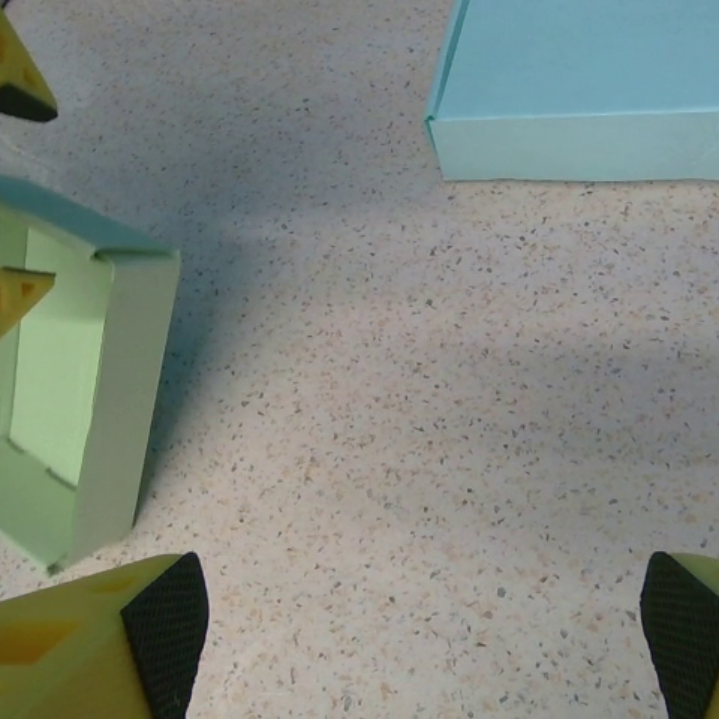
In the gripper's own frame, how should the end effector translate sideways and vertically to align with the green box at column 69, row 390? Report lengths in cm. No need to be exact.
left: 18cm, then down: 7cm
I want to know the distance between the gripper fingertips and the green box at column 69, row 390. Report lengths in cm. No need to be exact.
27cm
